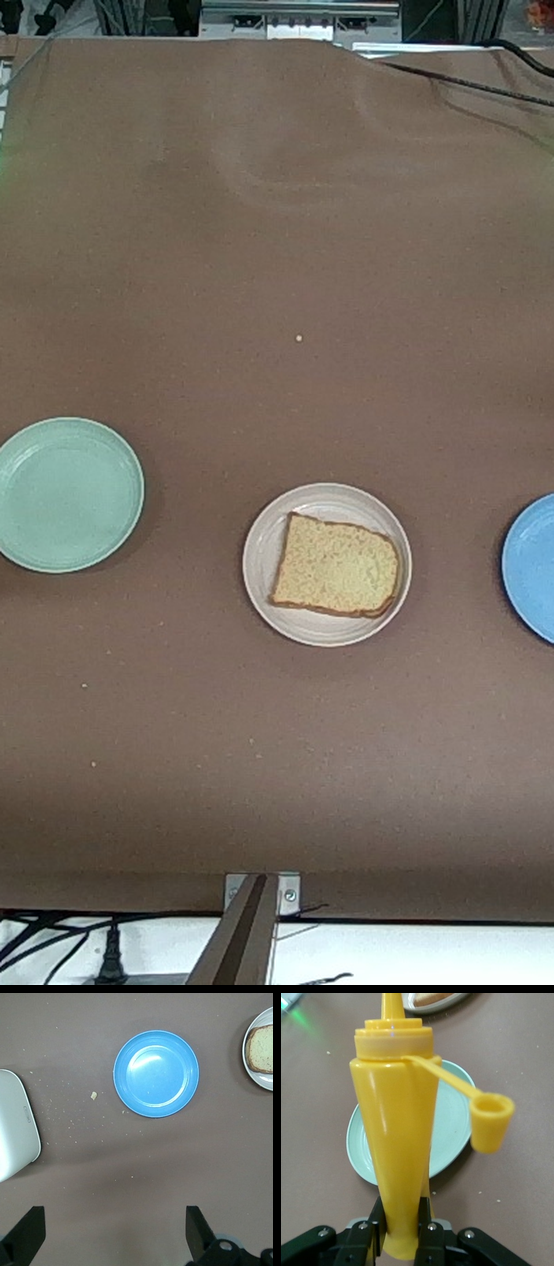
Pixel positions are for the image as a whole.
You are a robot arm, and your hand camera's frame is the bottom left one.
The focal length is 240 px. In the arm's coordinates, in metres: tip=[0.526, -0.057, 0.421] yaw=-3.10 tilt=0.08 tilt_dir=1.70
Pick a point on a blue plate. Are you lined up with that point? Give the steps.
Blue plate: pixel (156, 1073)
Where the gripper would land: (126, 1116)
Error right in the image ≈ 0.073 m
Error up in the image ≈ 0.103 m
Image right, in the arm's axes = (cos(yaw), sin(yaw)) = (cos(-3.10), sin(-3.10)) = (-0.999, -0.042)
Image up, in the arm's axes = (-sin(yaw), cos(yaw)) = (0.042, -0.999)
Move = error right × image right + error up × image up = 0.073 × (-0.999, -0.042) + 0.103 × (0.042, -0.999) = (-0.069, -0.106) m
New position = tip + move = (0.526, -0.057) + (-0.069, -0.106) = (0.457, -0.163) m
Length of the move = √((-0.069)² + (-0.106)²) = 0.126 m
Lined up (within 0.02 m)? 0.126 ≥ 0.02, so no
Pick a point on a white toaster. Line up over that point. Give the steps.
White toaster: pixel (0, 1112)
Where the gripper would land: (126, 1116)
Error right in the image ≈ -0.227 m
Error up in the image ≈ 0.035 m
Image right, in the arm's axes = (cos(yaw), sin(yaw)) = (cos(-3.10), sin(-3.10)) = (-0.999, -0.042)
Image up, in the arm's axes = (-sin(yaw), cos(yaw)) = (0.042, -0.999)
Move = error right × image right + error up × image up = -0.227 × (-0.999, -0.042) + 0.035 × (0.042, -0.999) = (0.228, -0.025) m
New position = tip + move = (0.526, -0.057) + (0.228, -0.025) = (0.754, -0.082) m
Length of the move = √(0.228² + (-0.025)²) = 0.229 m
Lined up before moving (within 0.02 m)? 0.229 ≥ 0.02, so no
